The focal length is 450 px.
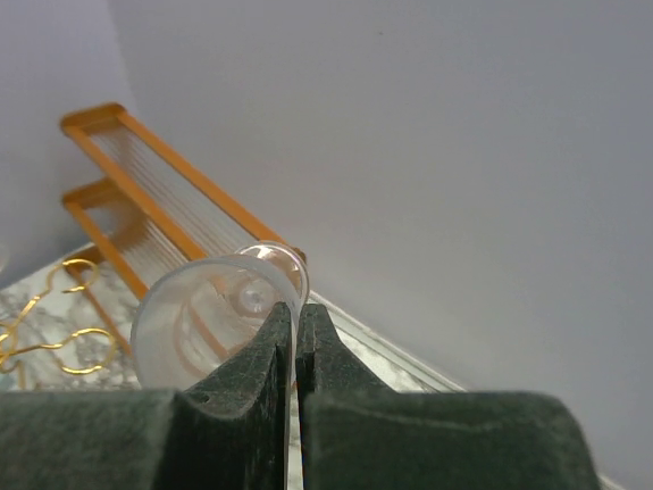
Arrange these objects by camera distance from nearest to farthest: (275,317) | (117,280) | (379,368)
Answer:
(275,317) < (379,368) < (117,280)

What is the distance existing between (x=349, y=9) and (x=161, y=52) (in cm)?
41.8

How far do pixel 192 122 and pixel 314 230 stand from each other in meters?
0.32

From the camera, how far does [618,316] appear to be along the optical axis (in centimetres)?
52.1

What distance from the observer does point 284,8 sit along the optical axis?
601 mm

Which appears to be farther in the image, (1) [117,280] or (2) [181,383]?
(1) [117,280]

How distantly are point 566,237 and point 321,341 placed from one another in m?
0.49

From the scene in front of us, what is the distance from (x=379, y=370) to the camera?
76.0 cm

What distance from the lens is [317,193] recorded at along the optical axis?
741mm

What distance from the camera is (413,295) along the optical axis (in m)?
0.72

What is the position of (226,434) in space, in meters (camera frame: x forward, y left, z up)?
(0.043, 0.010, -0.019)

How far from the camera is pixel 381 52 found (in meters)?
0.55

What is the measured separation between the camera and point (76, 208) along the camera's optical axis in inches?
30.57

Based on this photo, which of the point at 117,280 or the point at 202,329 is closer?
the point at 202,329

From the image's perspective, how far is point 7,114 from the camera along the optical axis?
75.1cm

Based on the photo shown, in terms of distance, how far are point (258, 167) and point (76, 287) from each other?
0.42m

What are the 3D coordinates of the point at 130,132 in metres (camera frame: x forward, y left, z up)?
(0.754, 0.333, 0.190)

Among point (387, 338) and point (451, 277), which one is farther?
point (387, 338)

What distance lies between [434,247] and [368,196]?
0.404 feet

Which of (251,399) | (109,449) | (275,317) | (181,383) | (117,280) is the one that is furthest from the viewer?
(117,280)

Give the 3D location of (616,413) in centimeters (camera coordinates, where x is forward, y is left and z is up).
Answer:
(59.1, -38.7, -22.5)

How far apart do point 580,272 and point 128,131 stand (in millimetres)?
709

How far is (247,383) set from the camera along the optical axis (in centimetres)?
8.2
